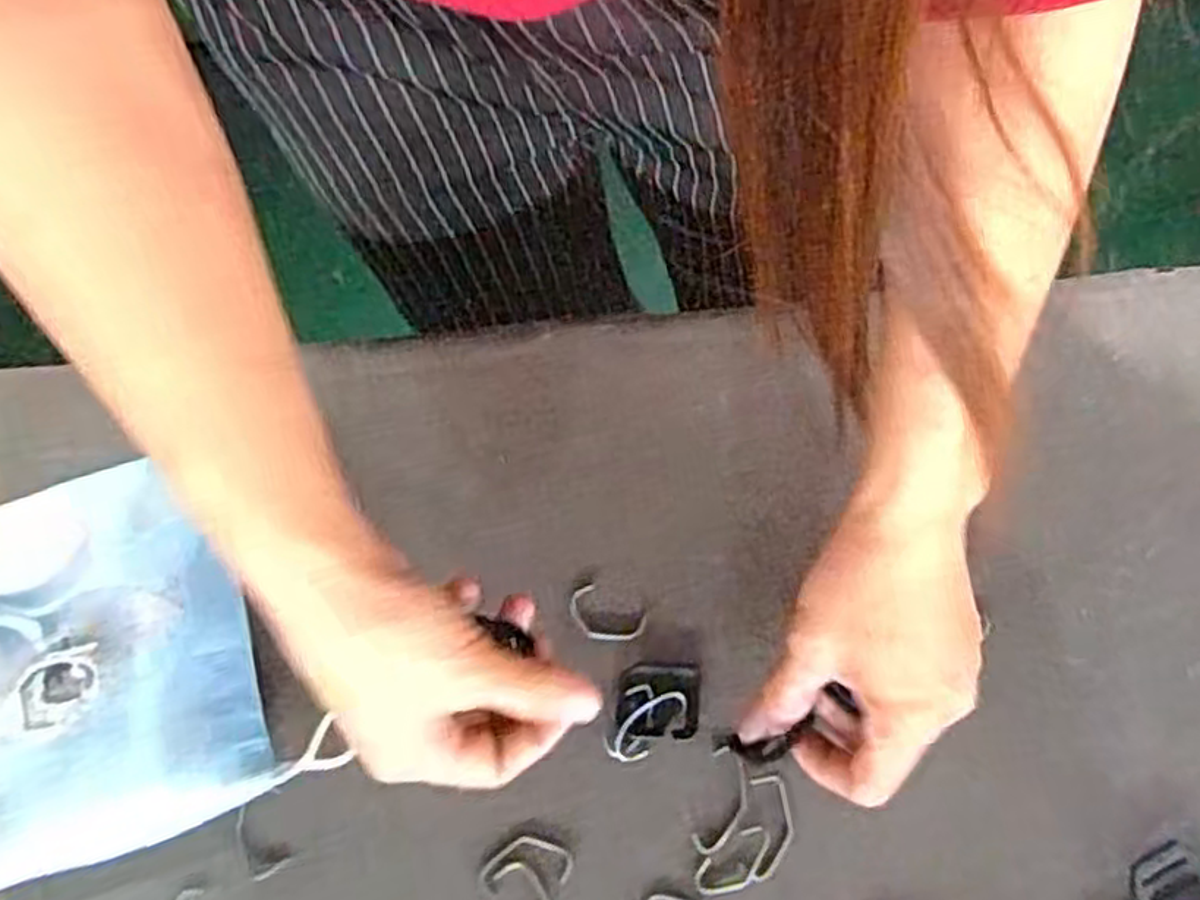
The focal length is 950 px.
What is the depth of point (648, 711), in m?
0.401
